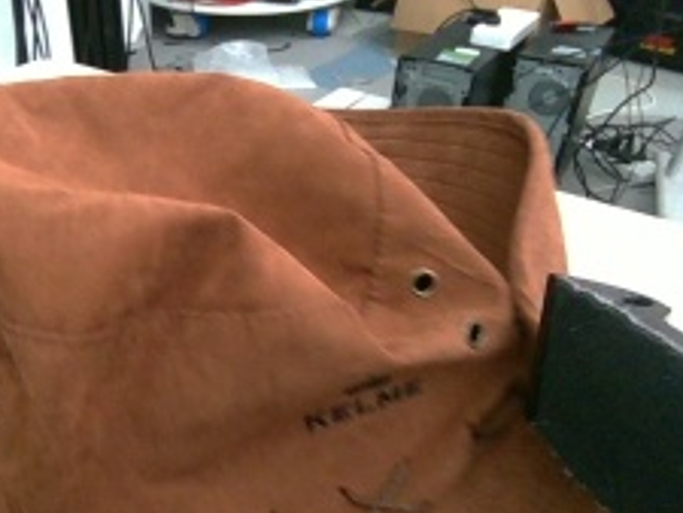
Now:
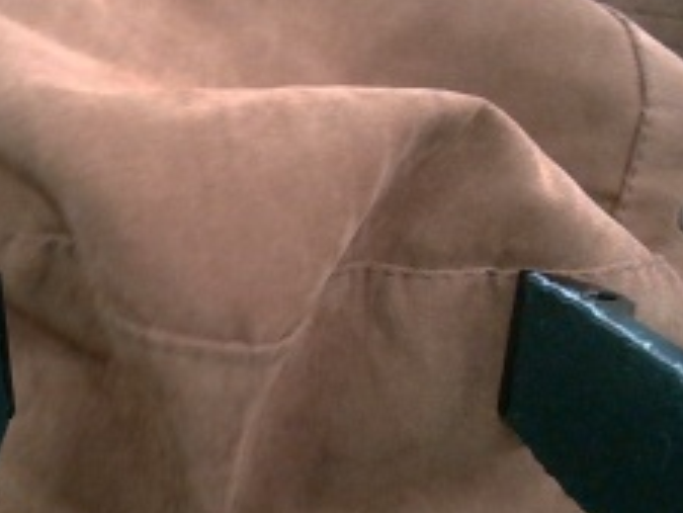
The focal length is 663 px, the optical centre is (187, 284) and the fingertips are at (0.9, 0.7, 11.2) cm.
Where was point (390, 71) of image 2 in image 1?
[230, 186]
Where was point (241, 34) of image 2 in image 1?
[132, 160]
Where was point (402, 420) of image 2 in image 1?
[198, 411]
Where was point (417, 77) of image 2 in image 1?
[246, 190]
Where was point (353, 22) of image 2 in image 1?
[208, 155]
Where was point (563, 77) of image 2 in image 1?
[334, 193]
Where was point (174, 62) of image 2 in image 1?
[81, 175]
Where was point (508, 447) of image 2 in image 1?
[279, 435]
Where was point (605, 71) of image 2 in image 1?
[358, 190]
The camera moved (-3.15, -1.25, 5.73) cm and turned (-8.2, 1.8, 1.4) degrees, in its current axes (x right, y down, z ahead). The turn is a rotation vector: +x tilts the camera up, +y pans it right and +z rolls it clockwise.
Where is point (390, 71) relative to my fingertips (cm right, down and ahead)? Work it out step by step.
Match in image 1: (230, 186)
Lens distortion: small
Corrected for the turn = (230, 186) rotated by (8.2, -1.8, -1.4) degrees = (206, 86)
Parallax in x = 206 - 390 = -184 px
Pixels from centre = 206 - 187 = 19 px
Depth = (focal length * move right - pixels from centre * move ahead) / parallax = (663 * (-3.15) - 19 * 5.73) / (-184) = (-2088.45 - 108.87) / (-184) = -2197.32 / (-184) = 11.9 cm
Right of the camera = (x - centre x) * depth / focal length = (390 - 187) * 11.9 / 663 = 3.6 cm
Down from the camera = (y - centre y) * depth / focal length = (71 - 284) * 11.9 / 663 = -3.8 cm
Offset = (right, down, depth) - fingertips = (3.6, -3.8, 11.9) - (0.9, 0.7, 11.2) = (2.7, -4.5, 0.7) cm
Between the fingers? no
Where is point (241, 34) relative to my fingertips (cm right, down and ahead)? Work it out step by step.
Match in image 1: (132, 160)
Lens distortion: small
Corrected for the turn = (132, 160) rotated by (8.2, -1.8, -1.4) degrees = (104, 60)
Parallax in x = 104 - 241 = -137 px
Pixels from centre = 104 - 187 = -83 px
Depth = (focal length * move right - pixels from centre * move ahead) / parallax = (663 * (-3.15) - (-83) * 5.73) / (-137) = (-2088.45 - (-475.59)) / (-137) = -1612.86 / (-137) = 11.8 cm
Right of the camera = (x - centre x) * depth / focal length = (241 - 187) * 11.8 / 663 = 1.0 cm
Down from the camera = (y - centre y) * depth / focal length = (34 - 284) * 11.8 / 663 = -4.4 cm
Offset = (right, down, depth) - fingertips = (1.0, -4.4, 11.8) - (0.9, 0.7, 11.2) = (0.1, -5.1, 0.6) cm
Between the fingers? no
